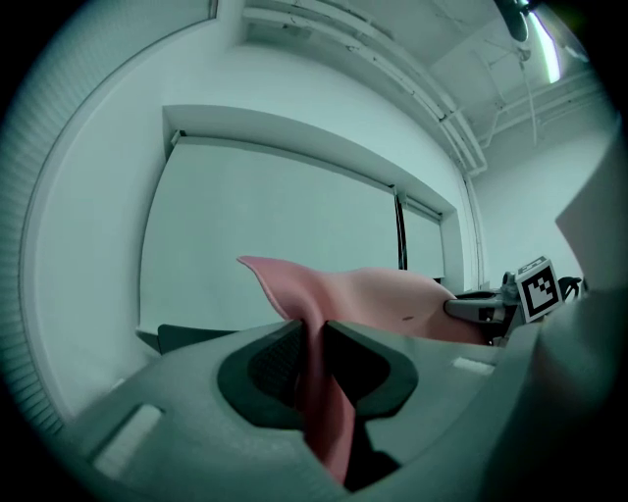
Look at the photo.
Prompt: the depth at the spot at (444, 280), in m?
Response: Estimated at 1.179 m.

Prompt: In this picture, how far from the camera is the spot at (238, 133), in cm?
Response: Roughly 53.5 cm from the viewpoint.

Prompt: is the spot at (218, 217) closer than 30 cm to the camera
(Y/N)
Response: N

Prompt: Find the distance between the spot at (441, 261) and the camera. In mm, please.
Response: About 1200 mm from the camera.

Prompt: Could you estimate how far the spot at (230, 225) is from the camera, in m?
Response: Around 0.515 m.

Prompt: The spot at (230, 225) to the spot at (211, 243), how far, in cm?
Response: Straight line: 9.8 cm.

